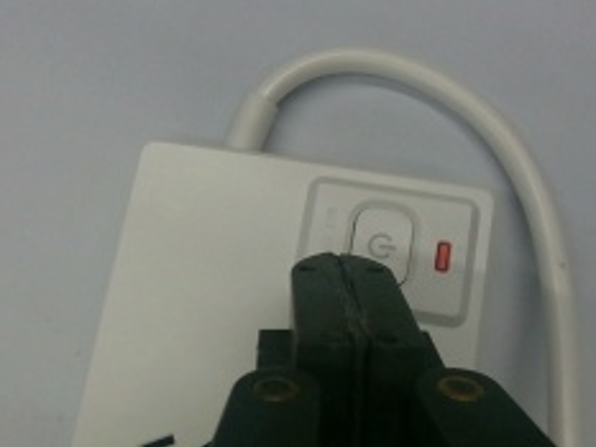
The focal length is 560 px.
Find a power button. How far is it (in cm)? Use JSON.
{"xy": [382, 243], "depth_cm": 12.3}
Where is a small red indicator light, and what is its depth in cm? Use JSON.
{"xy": [441, 264], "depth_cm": 12.1}
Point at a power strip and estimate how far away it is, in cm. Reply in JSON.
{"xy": [234, 210], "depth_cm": 12.9}
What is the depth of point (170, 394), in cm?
12.3
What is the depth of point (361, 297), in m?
0.085
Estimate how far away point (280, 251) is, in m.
0.126
